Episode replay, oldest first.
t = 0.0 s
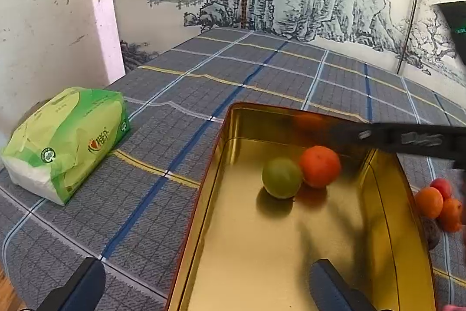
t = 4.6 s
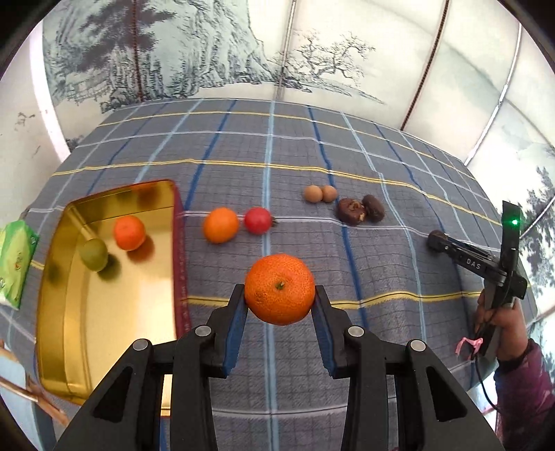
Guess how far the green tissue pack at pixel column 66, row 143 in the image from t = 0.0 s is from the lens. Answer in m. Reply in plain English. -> Its depth is about 0.232 metres.
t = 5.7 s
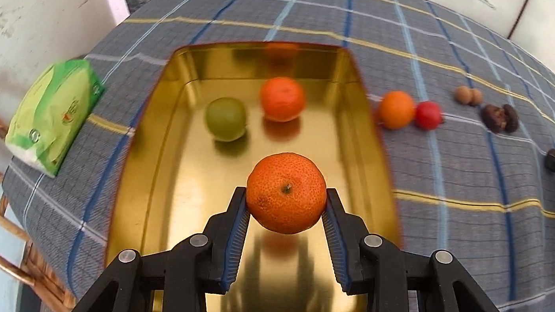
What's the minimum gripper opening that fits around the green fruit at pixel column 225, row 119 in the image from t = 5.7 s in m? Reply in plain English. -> 0.036 metres wide.
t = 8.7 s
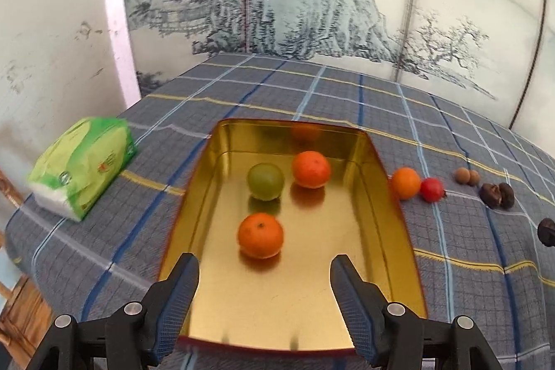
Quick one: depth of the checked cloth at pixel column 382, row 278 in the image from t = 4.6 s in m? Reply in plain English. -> Roughly 0.218 metres from the viewpoint.
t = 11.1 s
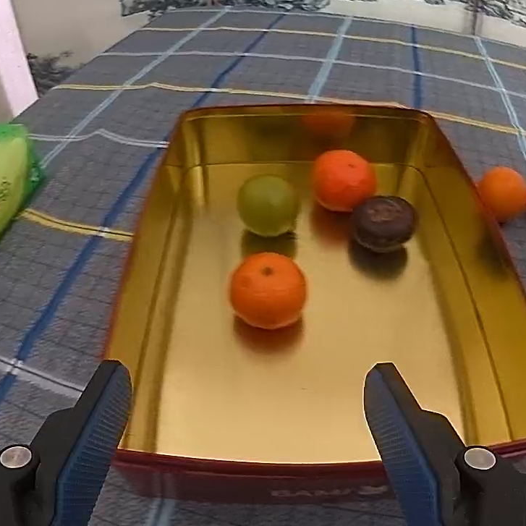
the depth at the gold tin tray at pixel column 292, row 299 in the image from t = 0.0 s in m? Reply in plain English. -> Looks like 0.179 metres.
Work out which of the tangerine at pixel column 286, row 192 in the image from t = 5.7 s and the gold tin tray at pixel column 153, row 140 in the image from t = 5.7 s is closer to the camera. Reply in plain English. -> The tangerine, it seems.
